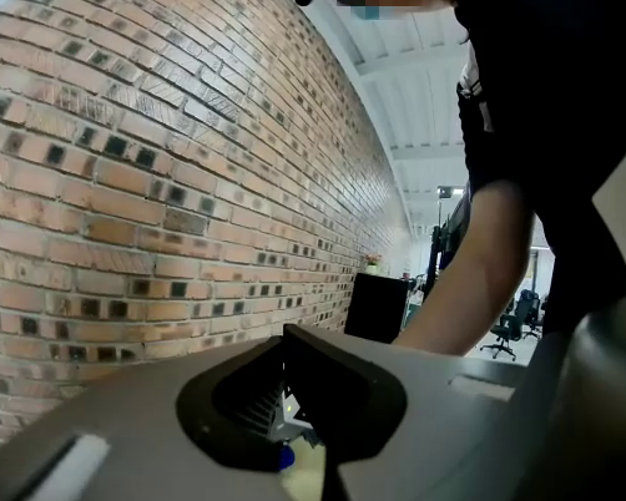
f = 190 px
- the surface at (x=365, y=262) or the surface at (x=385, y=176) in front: surface at (x=365, y=262)
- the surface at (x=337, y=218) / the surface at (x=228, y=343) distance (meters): 0.91
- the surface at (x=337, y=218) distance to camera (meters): 1.18
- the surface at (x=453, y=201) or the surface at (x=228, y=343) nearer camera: surface at (x=228, y=343)
